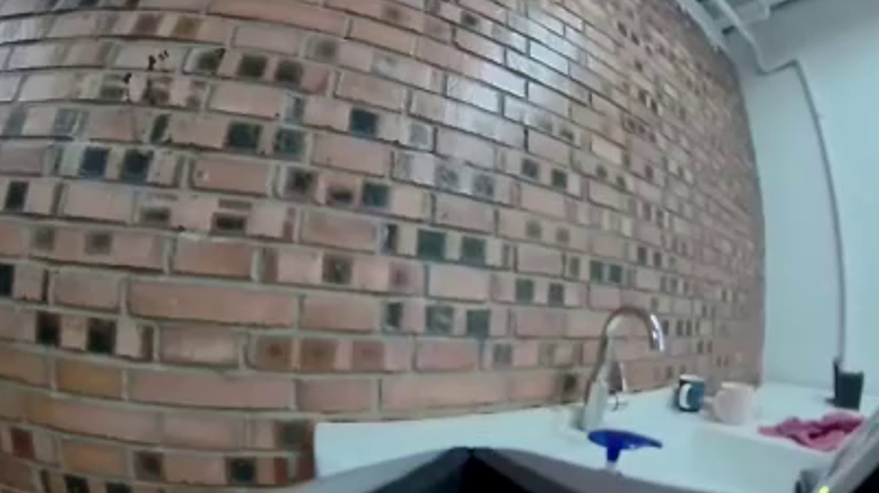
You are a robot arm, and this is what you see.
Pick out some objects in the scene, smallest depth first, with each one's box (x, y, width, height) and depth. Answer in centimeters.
silver faucet: [579, 307, 87, 125], 58.6 cm
white mug: [710, 383, 46, 42], 60.7 cm
dark blue mug: [675, 375, 31, 37], 71.5 cm

